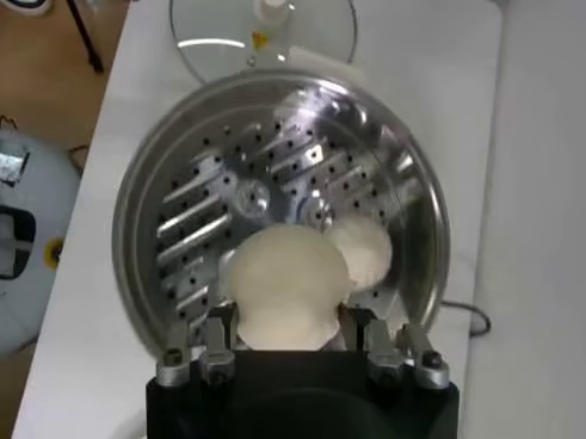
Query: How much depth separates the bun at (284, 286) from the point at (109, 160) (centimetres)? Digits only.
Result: 28.7
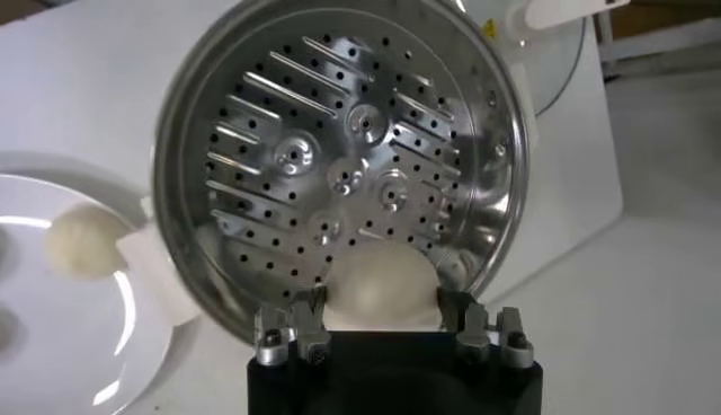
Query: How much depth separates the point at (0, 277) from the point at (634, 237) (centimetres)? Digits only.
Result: 22.9
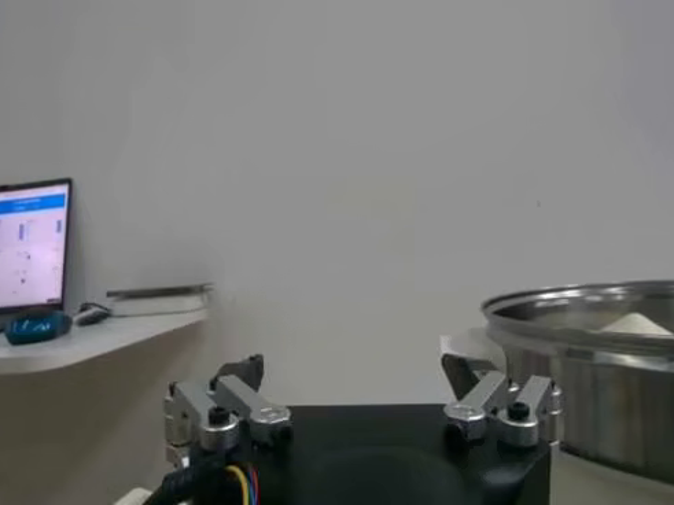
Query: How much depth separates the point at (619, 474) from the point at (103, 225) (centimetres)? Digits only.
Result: 54.2
